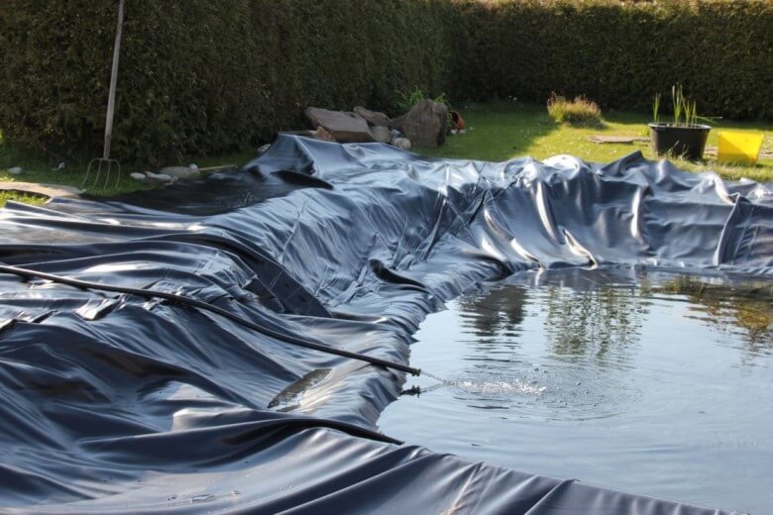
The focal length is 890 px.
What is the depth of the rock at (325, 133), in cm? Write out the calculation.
Edges: (312, 133), (336, 141)
Physical size ≈ 31.0 cm
Size in the image = √((336 − 312)² + (141 − 133)²) = 25 px
Depth = focal length × physical size / size in the image = 890 × 31.0 / 25 = 1103.6 cm
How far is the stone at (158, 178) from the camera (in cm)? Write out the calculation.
Edges: (145, 174), (172, 179)
Physical size ≈ 25.7 cm
Size in the image = √((172 − 145)² + (179 − 174)²) = 27 px
Depth = focal length × physical size / size in the image = 890 × 25.7 / 27 = 847.1 cm
